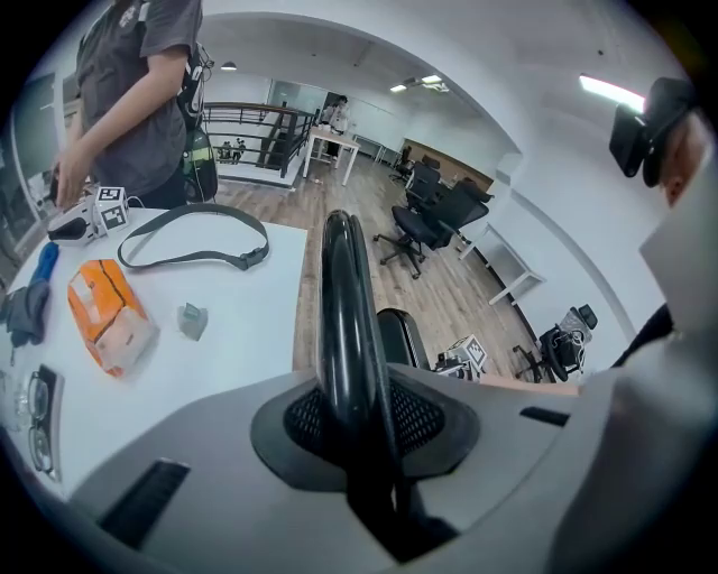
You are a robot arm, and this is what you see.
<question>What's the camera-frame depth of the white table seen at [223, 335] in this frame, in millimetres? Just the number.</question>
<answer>181</answer>
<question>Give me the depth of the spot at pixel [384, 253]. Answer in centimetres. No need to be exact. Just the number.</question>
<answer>180</answer>
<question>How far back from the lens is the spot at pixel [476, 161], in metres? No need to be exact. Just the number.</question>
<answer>2.88</answer>
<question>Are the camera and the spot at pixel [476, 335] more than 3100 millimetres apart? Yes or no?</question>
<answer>no</answer>
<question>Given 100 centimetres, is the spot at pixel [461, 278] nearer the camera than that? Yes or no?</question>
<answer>no</answer>
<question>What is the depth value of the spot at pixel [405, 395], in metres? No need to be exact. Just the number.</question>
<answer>0.07</answer>
